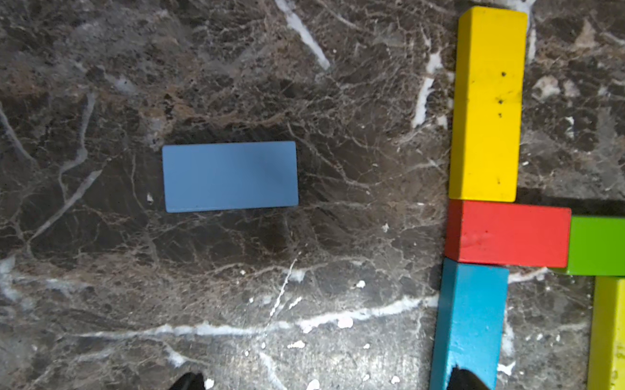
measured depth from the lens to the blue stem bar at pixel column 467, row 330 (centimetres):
16
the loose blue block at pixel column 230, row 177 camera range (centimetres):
15
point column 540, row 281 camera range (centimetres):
18
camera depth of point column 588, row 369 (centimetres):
18
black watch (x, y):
no black watch in view
